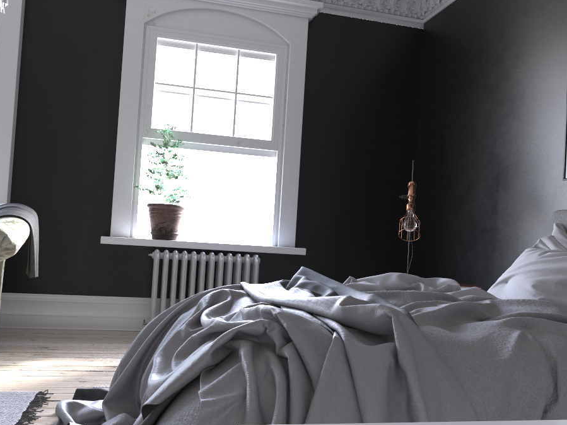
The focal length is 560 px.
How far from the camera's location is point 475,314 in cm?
244

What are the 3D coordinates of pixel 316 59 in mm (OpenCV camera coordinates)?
(352, -1645, 6068)

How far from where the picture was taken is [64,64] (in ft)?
17.8

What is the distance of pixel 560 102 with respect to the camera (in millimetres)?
4205

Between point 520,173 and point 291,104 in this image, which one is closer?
point 520,173

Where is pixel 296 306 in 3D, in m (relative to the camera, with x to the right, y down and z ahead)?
(0.05, 0.35, 2.08)

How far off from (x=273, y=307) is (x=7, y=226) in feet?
8.97

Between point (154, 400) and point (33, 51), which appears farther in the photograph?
point (33, 51)

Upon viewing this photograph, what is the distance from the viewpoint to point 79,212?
5395mm

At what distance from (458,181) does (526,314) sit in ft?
10.5

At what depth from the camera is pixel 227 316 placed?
2.28 metres

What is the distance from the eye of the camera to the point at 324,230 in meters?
6.02

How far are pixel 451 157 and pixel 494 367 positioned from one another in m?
4.06

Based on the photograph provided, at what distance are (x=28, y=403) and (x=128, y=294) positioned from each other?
2.54m

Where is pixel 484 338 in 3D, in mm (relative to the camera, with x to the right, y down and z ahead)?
(713, 446, 1983)

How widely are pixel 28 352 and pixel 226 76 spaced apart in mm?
3194

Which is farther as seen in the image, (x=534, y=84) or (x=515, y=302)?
(x=534, y=84)

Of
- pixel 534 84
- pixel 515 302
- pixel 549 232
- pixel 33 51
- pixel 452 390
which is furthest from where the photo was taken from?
pixel 33 51

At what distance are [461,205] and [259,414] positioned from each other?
4.30 m

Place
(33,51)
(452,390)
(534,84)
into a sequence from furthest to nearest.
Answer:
(33,51), (534,84), (452,390)

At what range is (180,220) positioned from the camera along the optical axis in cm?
540

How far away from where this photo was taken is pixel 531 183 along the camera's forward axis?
4432 millimetres

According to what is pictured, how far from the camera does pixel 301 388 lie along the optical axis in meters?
1.56
